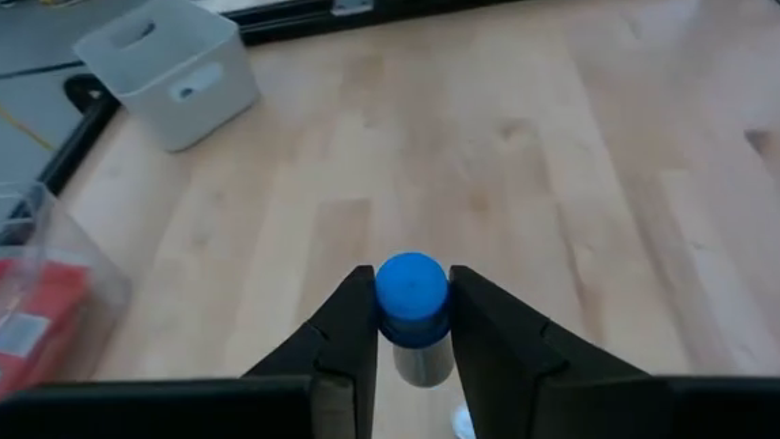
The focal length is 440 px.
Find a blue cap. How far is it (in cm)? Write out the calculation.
Pixel: (412, 279)
Opposite edges: (377, 287), (447, 287)
Apparent span = 447 - 377 = 70 px
Actual span ≈ 1.5 cm
Distance = focal length * actual span / apparent span = 440 * 1.5 / 70 = 9.4 cm
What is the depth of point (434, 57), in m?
0.470
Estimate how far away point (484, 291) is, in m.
0.088
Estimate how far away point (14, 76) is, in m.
2.913
